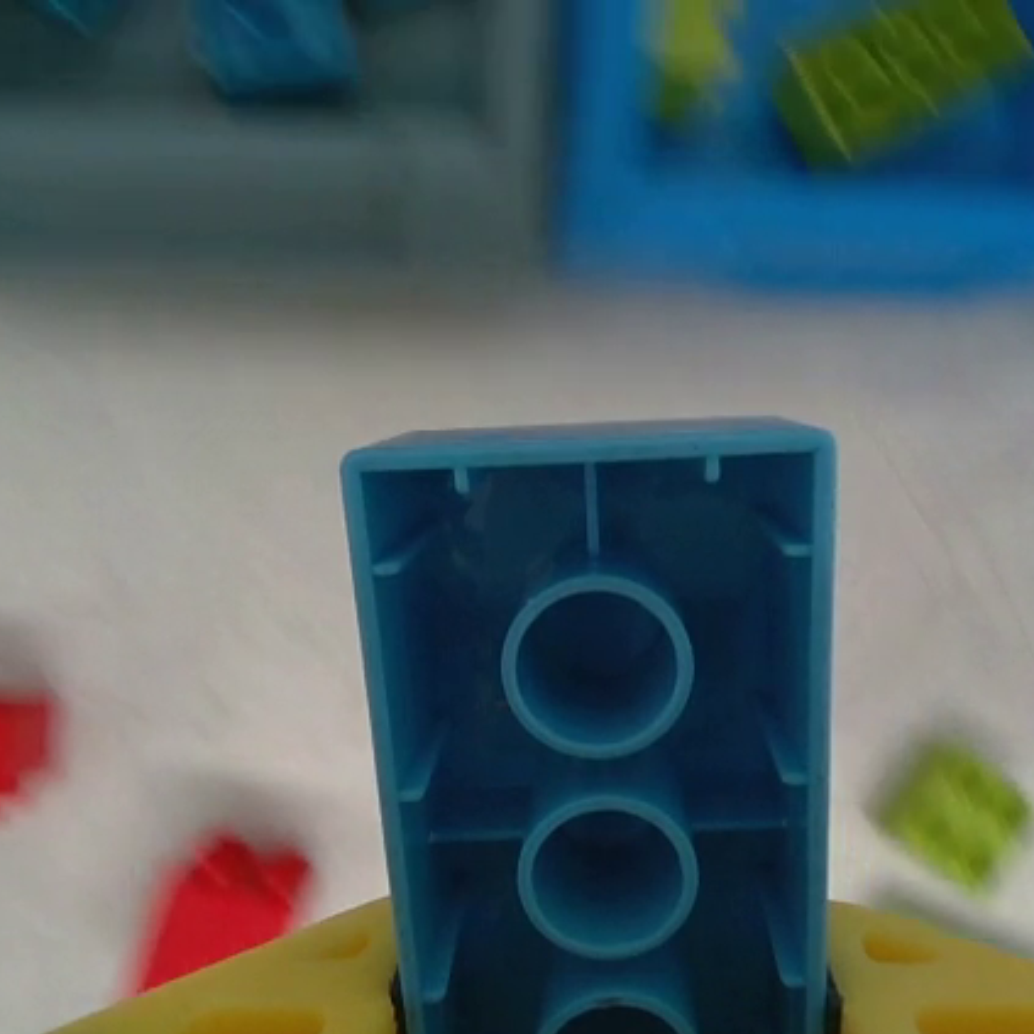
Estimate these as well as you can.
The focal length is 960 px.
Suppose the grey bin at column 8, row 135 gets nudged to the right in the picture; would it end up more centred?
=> Yes.
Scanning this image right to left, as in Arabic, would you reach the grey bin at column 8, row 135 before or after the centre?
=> After.
